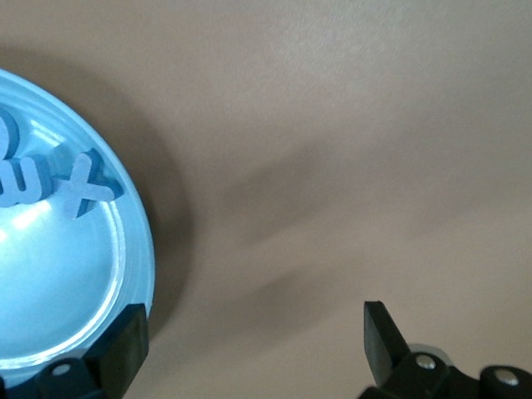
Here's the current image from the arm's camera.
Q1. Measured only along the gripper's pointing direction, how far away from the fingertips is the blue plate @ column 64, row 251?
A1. Approx. 1.7in

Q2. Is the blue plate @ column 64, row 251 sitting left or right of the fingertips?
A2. Left

